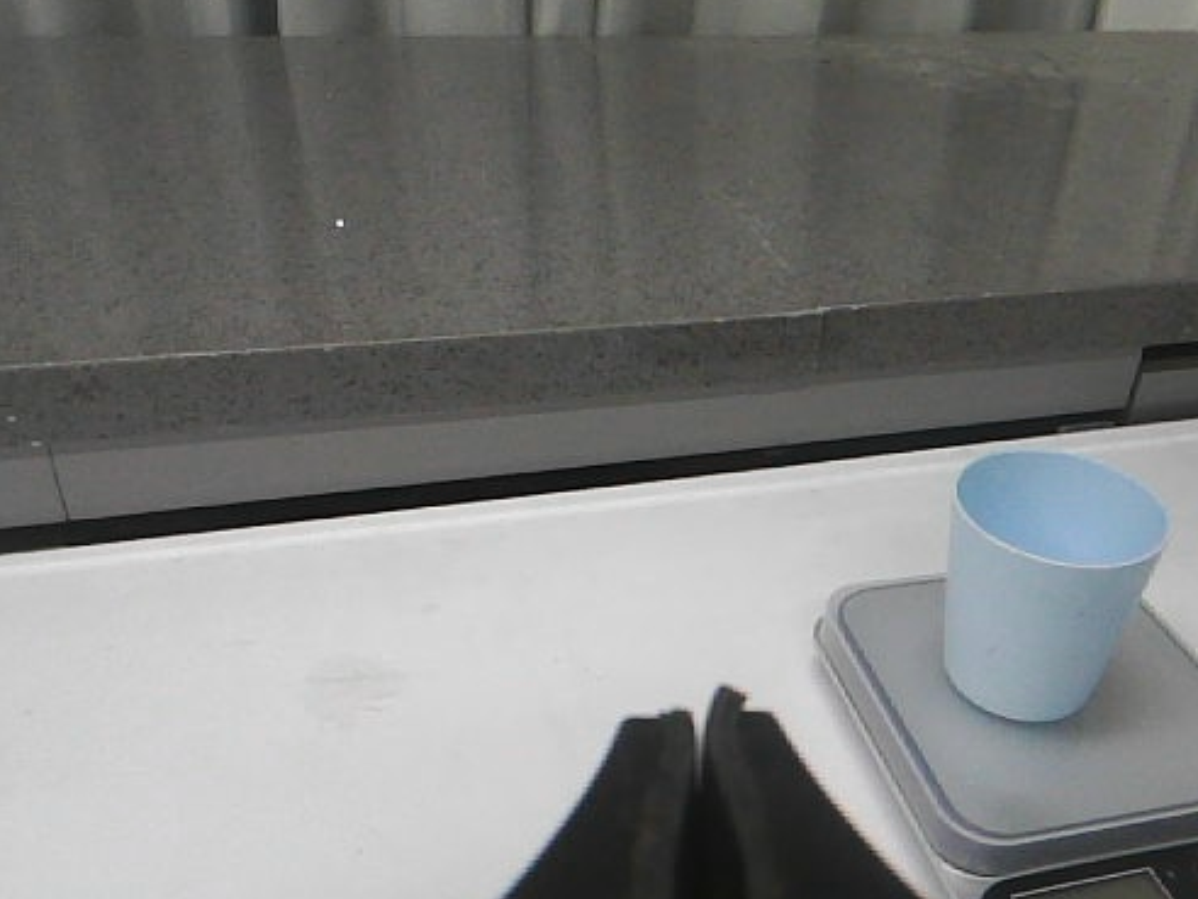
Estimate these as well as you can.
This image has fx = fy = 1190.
Relative to the camera, the cup at (x=1060, y=534) sits at a depth of 45.6 cm.
From the image, the width of the cup at (x=1060, y=534) is estimated at 6.6 cm.
The estimate for the length of the cup at (x=1060, y=534) is 10.0 cm.
